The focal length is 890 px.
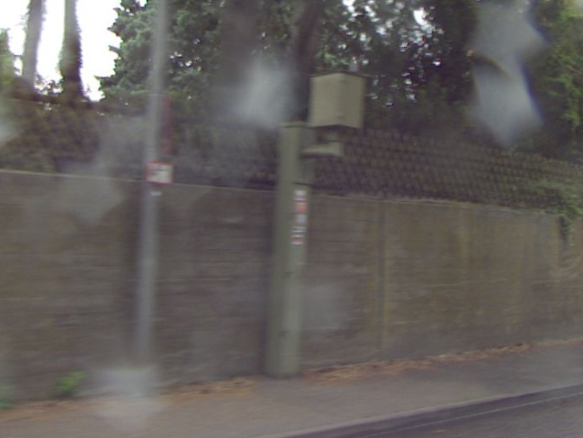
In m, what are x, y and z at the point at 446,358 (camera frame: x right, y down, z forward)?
(1.86, 1.63, 10.85)

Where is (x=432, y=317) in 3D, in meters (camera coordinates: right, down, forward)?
(1.87, 1.27, 12.00)

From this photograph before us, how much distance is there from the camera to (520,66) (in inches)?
561

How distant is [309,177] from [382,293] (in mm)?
1861

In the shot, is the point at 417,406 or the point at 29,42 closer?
the point at 417,406

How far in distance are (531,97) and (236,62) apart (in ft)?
18.7

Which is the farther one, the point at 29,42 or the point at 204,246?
the point at 29,42

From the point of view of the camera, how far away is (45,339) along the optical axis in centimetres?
773

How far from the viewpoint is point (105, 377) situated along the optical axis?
26.8 ft

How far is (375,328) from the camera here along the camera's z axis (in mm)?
11146

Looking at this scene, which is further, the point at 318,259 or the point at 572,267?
the point at 572,267

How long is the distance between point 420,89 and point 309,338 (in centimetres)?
452

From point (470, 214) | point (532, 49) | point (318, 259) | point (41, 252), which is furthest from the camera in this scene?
point (532, 49)

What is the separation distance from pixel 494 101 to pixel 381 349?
18.9 ft

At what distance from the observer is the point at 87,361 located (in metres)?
8.02

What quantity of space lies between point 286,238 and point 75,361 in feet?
8.64

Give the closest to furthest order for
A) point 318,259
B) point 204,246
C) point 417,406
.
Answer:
1. point 417,406
2. point 204,246
3. point 318,259

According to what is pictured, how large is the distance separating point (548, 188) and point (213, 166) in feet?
23.4

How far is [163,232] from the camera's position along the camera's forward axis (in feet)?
28.7

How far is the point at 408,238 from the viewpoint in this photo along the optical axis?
1169 cm

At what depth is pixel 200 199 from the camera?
9.08 m

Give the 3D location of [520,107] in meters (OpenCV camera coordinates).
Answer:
(3.97, -1.84, 15.85)

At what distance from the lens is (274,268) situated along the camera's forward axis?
9406 millimetres
